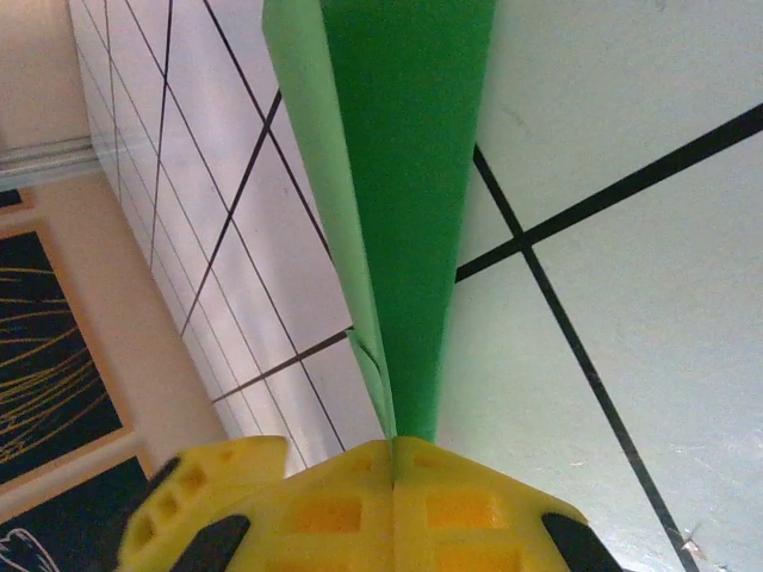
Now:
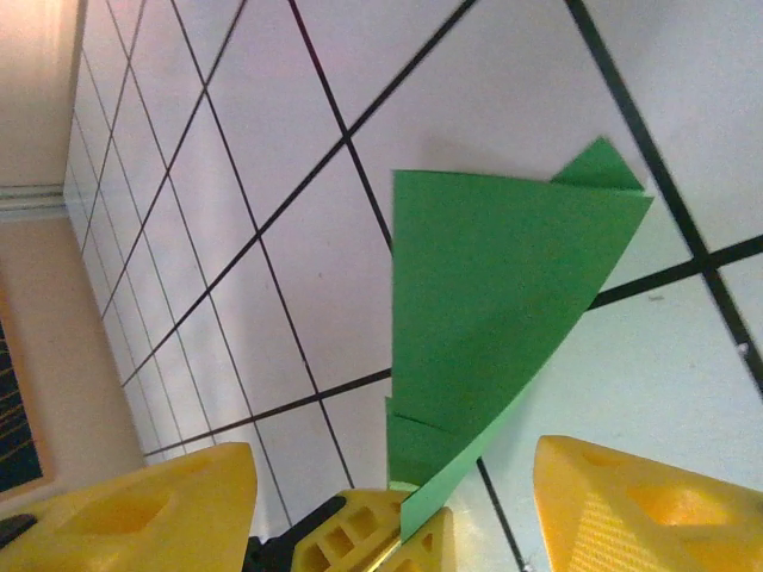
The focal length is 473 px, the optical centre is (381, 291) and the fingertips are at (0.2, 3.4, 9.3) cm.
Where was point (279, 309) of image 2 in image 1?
[302, 217]
